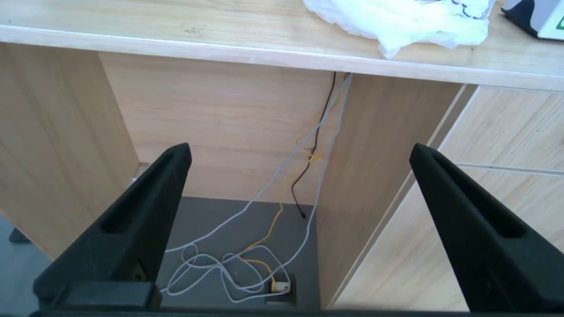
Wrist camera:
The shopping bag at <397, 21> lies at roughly 0.311m from the camera.
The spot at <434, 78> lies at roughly 0.342m from the camera.
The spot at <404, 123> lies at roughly 0.525m from the camera.
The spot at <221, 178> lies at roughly 1.235m from the camera.
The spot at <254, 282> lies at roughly 1.117m from the camera.
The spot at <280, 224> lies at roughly 1.271m from the camera.
